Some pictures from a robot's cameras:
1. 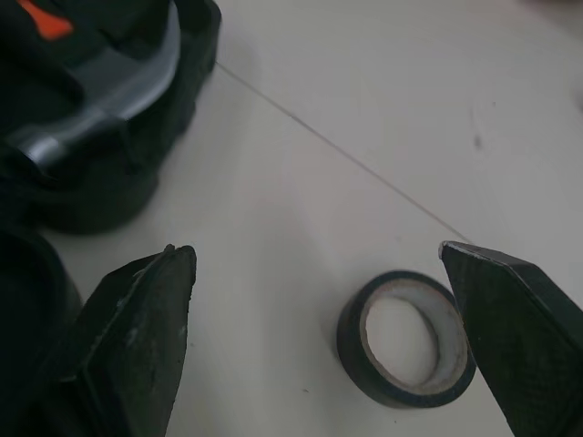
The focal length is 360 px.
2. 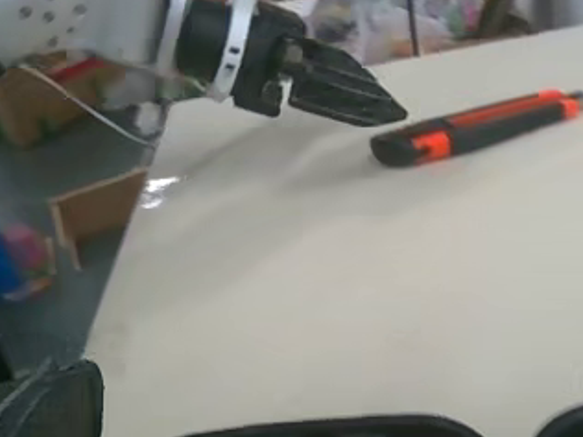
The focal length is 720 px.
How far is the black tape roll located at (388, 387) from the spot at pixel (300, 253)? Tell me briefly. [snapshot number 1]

Straight line: 66 millimeters.

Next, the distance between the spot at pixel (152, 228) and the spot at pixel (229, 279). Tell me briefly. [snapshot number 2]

About 99 millimeters apart.

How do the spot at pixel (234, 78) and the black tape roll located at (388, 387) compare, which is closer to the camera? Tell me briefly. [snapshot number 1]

Closer: the black tape roll located at (388, 387)

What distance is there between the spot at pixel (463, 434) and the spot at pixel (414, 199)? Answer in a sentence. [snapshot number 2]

It's about 231 millimeters.

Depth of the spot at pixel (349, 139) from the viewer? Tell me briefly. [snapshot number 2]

Roughly 555 millimeters.

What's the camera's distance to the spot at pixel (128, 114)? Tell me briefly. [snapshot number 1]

About 138 millimeters from the camera.

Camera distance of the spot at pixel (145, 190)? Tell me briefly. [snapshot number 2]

About 554 millimeters from the camera.

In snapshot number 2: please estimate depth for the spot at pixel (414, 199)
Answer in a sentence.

The spot at pixel (414, 199) sits about 463 millimeters away.

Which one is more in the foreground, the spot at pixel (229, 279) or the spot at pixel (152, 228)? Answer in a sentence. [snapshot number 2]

It looks like the spot at pixel (229, 279) is nearer.

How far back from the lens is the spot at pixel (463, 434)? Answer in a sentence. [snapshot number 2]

The camera is 249 millimeters from the spot at pixel (463, 434).

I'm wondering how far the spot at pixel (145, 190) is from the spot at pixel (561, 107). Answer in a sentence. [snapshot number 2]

That's roughly 304 millimeters.

